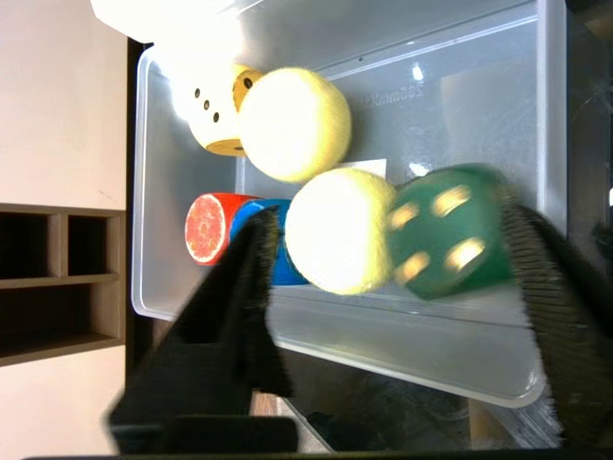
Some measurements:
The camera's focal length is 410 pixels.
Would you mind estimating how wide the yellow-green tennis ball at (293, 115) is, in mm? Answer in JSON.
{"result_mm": 62}
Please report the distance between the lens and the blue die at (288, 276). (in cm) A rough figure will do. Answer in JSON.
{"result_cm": 23}
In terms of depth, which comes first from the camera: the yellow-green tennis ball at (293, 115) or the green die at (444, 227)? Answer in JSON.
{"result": "green die"}
